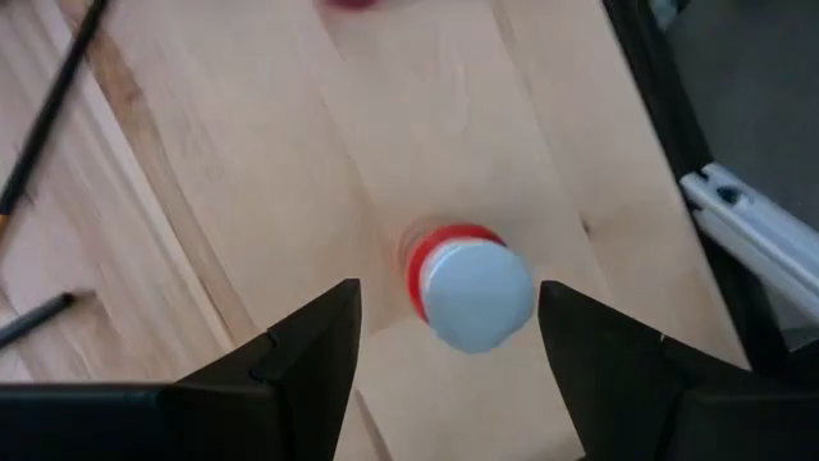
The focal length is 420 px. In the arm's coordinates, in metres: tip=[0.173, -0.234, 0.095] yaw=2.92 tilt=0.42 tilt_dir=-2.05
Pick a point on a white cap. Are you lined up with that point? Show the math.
White cap: pixel (476, 277)
Going straight down, the gripper lands at: (450, 307)
Error right in the picture ≈ 0.004 m
Error up in the picture ≈ 0.008 m
Picture right, in the arm's axes = (cos(yaw), sin(yaw)) = (cos(2.92), sin(2.92)) = (-0.976, 0.220)
Picture up, in the arm's axes = (-sin(yaw), cos(yaw)) = (-0.220, -0.976)
Move = error right × picture right + error up × picture up = 0.004 × (-0.976, 0.220) + 0.008 × (-0.220, -0.976) = (-0.006, -0.007) m
Target = tip + move = (0.173, -0.234) + (-0.006, -0.007) = (0.167, -0.241) m
Length of the move = √((-0.006)² + (-0.007)²) = 0.009 m
Lined up (within 0.02 m)? 0.009 < 0.02, so yes
